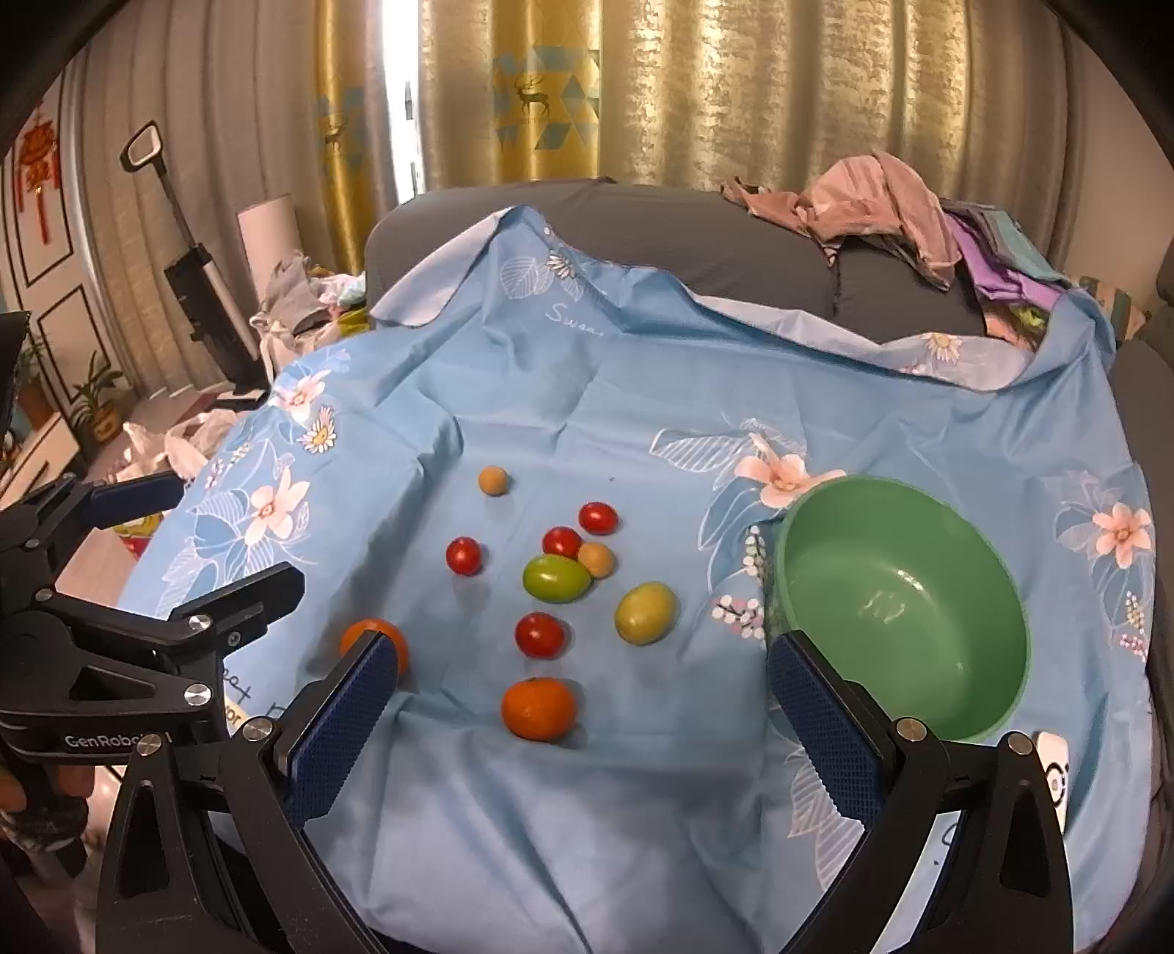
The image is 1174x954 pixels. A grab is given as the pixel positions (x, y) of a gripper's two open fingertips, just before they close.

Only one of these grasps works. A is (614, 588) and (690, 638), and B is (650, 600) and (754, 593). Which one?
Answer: A

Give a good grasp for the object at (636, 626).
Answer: [[600, 613], [686, 626]]

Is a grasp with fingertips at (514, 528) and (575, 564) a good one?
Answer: No

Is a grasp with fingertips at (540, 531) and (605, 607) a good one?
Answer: Yes

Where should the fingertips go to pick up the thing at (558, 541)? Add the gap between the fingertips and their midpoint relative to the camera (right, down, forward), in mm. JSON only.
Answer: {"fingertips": [[508, 580], [626, 555]], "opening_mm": 88, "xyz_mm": [-12, 46, 324]}

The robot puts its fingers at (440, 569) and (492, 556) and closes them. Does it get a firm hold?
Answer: Yes

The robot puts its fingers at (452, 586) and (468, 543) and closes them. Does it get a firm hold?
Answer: Yes

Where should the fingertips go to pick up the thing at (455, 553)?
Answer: [[437, 573], [496, 555]]

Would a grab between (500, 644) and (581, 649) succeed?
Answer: Yes

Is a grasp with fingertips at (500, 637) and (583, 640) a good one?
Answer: Yes

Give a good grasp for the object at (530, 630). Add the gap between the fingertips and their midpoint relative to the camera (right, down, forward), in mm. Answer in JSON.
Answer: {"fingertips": [[501, 649], [580, 636]], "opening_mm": 51, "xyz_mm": [-28, 89, 279]}

